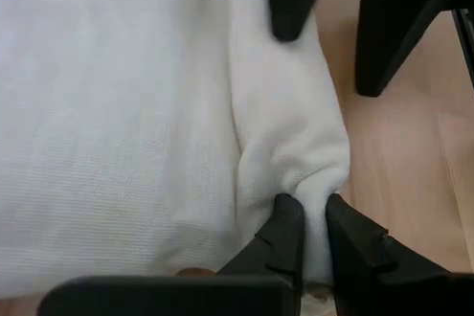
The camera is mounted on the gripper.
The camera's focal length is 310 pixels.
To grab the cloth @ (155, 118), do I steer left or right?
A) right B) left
B

